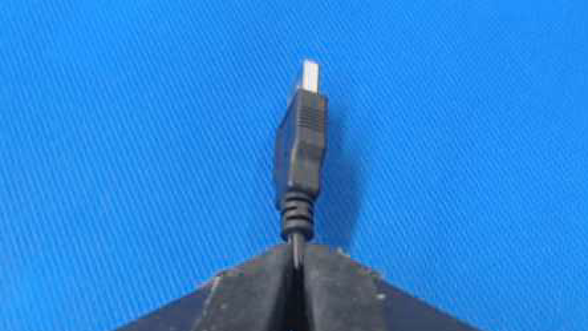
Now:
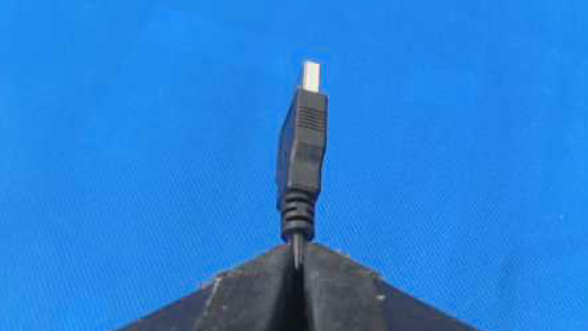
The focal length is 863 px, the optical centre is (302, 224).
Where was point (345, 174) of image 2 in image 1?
[398, 89]
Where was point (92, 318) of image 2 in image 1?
[50, 275]
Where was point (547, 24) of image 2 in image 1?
out of view
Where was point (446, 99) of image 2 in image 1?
out of view
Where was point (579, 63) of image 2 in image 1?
out of view
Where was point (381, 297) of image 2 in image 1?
on the gripper
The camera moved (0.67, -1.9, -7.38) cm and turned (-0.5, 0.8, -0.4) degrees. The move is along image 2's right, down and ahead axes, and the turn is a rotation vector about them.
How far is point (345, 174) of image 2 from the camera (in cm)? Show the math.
Same point in image 1: (398, 89)
Lens distortion: small
Without the rotation = (398, 89) rotated by (0.5, -0.8, 0.4) degrees = (387, 82)
Shift in y = 82 - 174 = -92 px
Pixels from centre = 82 - 224 = -142 px
Depth = (focal length · move down - pixels from centre · move ahead) / shift = (863 · (-1.9) - (-142) · (-7.38)) / (-92) = (-1639.7 - 1047.96) / (-92) = -2687.66 / (-92) = 29.2 cm
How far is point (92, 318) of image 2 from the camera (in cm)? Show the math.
Same point in image 1: (50, 275)
Lens distortion: small
Without the rotation = (50, 275) rotated by (0.5, -0.8, 0.4) degrees = (37, 266)
Shift in x = 37 - 92 = -55 px
Pixels from centre = 37 - 302 = -265 px
Depth = (focal length · move right - pixels from centre · move ahead) / shift = (863 · 0.67 - (-265) · (-7.38)) / (-55) = (578.21 - 1955.7) / (-55) = -1377.49 / (-55) = 25.0 cm
